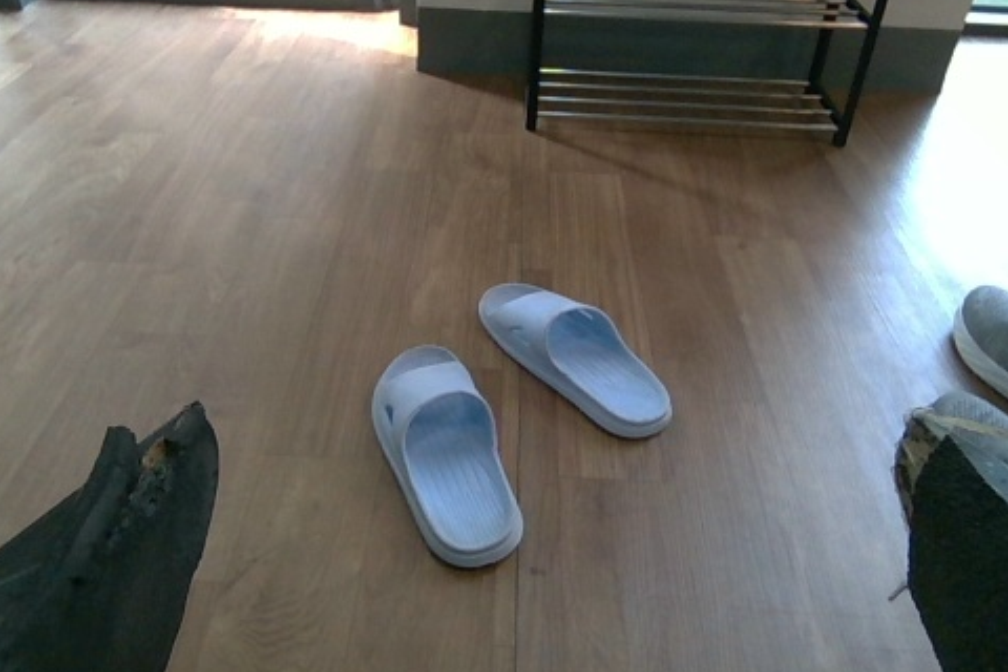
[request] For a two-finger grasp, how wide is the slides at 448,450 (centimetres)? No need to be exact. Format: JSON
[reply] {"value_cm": 9}
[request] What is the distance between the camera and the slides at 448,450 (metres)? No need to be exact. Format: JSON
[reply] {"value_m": 0.72}
